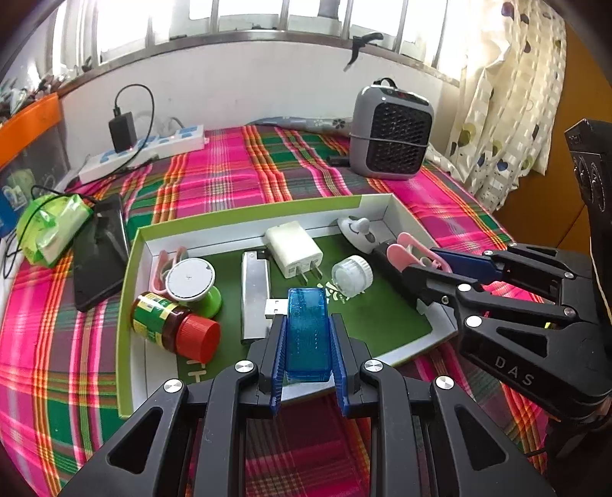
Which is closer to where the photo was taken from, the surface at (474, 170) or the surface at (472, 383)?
surface at (472, 383)
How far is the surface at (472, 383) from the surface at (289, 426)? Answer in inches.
5.6
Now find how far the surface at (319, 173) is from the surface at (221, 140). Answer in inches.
8.4
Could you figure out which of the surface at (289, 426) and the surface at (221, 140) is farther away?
surface at (221, 140)
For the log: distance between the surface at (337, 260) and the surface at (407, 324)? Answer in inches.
3.1
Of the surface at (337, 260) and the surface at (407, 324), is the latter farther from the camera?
No.
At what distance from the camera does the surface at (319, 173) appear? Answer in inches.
11.3
